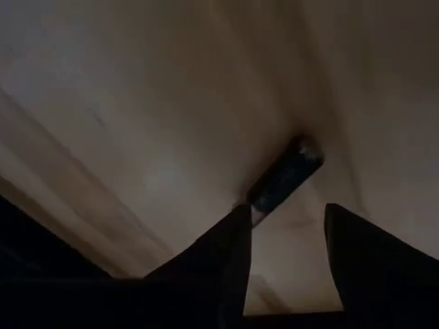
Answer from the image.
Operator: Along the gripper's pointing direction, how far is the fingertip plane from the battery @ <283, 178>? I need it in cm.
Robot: 0.5
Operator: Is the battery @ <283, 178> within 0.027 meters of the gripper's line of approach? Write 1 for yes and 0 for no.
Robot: 1
